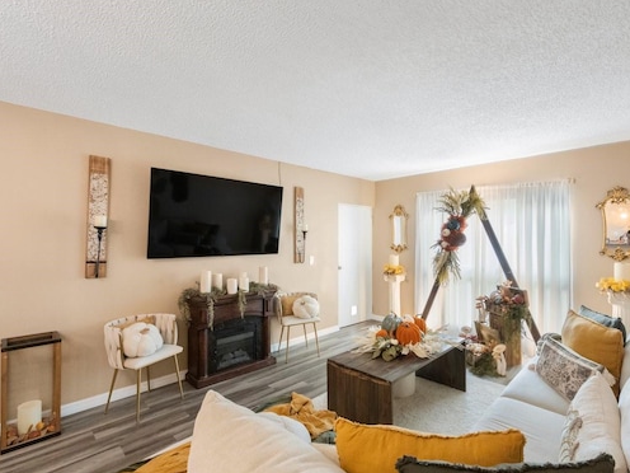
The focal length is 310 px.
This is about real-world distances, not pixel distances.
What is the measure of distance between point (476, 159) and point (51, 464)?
4902mm

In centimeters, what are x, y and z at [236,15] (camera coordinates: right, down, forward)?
(-36, -104, 150)

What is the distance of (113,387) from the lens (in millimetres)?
2859

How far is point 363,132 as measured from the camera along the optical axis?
3.04m

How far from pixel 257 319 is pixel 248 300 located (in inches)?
11.5

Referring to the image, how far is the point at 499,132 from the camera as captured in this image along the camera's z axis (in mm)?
2936

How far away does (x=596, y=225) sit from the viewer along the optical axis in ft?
10.6

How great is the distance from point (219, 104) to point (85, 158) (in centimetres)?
137

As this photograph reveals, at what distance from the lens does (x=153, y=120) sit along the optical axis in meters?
2.89

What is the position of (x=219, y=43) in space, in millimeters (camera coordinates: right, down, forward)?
(-505, -1034, 1724)

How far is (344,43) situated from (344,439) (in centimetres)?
180

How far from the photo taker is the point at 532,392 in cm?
190

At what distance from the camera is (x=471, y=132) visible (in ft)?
9.69

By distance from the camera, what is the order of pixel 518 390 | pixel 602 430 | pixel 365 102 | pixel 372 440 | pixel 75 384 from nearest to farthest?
pixel 372 440
pixel 602 430
pixel 518 390
pixel 365 102
pixel 75 384

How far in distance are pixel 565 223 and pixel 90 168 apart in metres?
4.93

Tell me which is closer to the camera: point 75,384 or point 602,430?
point 602,430

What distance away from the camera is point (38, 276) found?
2.72 m

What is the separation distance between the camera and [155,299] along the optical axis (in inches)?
130

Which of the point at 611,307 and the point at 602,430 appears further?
the point at 611,307

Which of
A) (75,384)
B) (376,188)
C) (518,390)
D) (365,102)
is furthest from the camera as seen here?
(376,188)

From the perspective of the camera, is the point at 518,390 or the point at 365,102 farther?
the point at 365,102

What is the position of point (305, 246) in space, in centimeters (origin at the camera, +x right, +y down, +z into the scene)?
(-11, 14, 453)

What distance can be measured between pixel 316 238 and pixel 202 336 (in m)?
2.14
